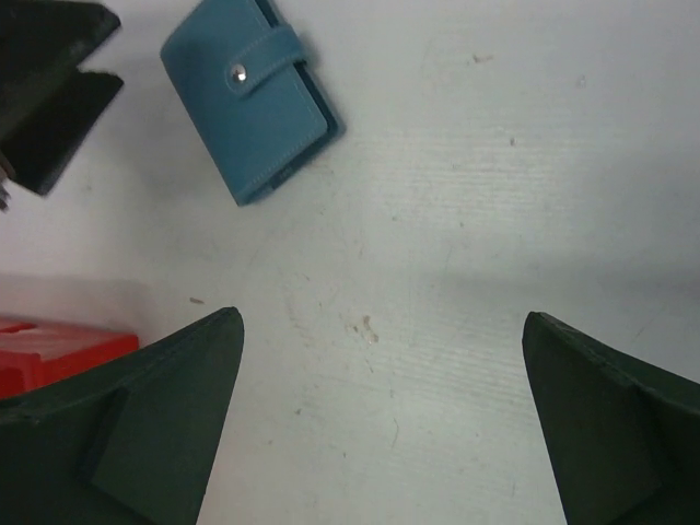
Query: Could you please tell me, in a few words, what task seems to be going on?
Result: Possibly reaching for a small item
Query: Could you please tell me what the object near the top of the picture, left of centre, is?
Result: It is a blue, leather-like wallet or card holder with a snap-fastened strap.
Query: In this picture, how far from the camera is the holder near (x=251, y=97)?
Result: 260 millimeters
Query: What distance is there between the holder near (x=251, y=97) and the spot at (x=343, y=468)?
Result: 221 millimeters
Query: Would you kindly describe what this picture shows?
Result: A blue wallet-like case with a snap strap lies on a marked whitish surface, with part of a red object at the left edge, a dark object at the top left, and dark gripper fingers at the bottom corners.
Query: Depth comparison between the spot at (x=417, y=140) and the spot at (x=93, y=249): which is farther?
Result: the spot at (x=93, y=249)
